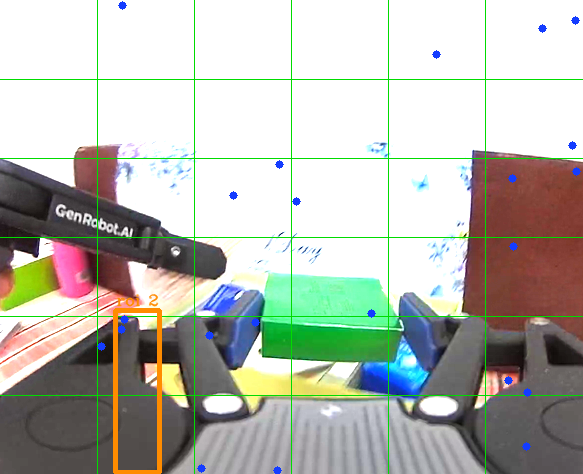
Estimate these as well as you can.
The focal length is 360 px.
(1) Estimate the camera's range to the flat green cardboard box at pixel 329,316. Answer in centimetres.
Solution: 13.1 cm
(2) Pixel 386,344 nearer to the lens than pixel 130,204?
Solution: yes
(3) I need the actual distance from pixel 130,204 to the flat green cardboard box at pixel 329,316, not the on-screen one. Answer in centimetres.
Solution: 47.1 cm
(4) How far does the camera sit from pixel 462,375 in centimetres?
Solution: 6.5 cm
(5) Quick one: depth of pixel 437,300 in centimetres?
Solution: 35.4 cm
